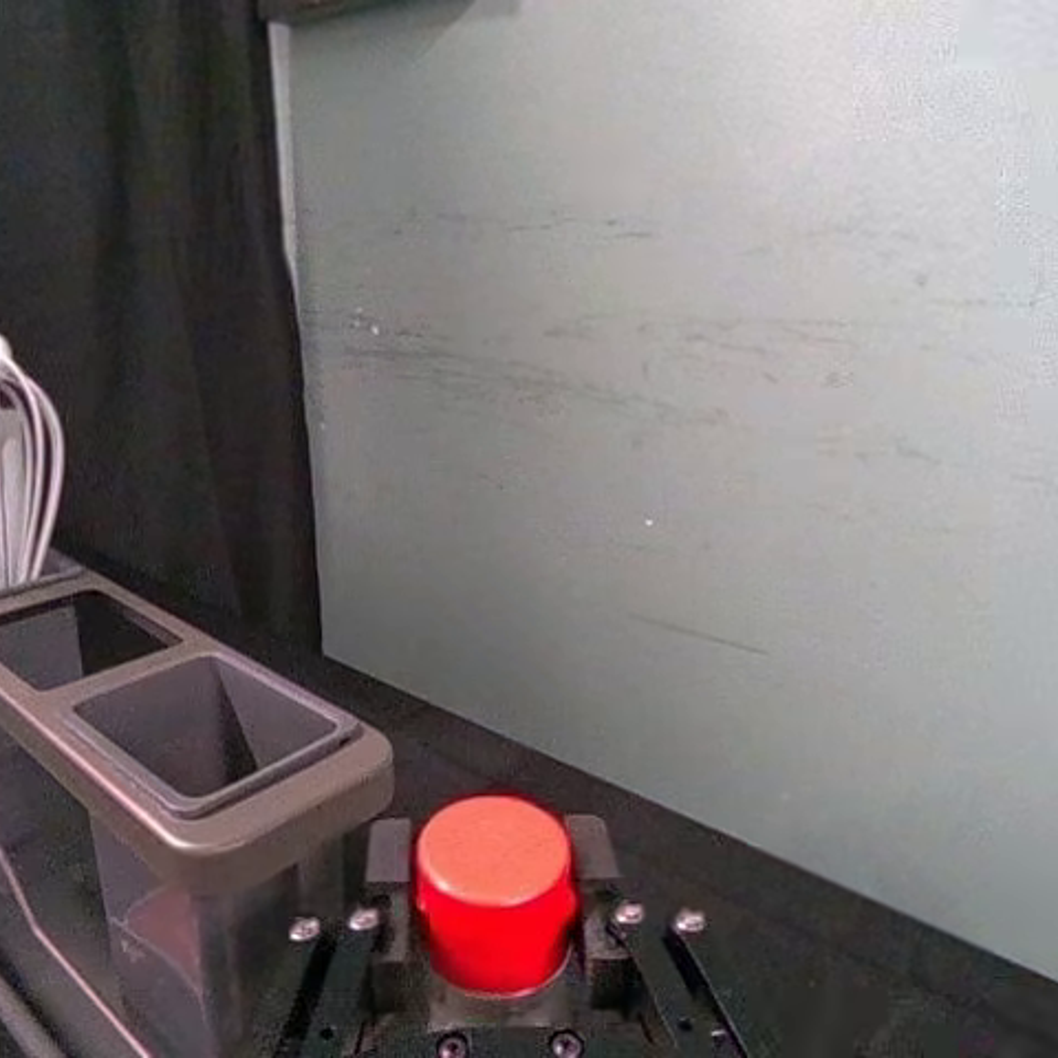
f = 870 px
For the cap at column 497, row 898, the width is 2.6 cm.
The cap at column 497, row 898 sits 13.2 cm from the camera.
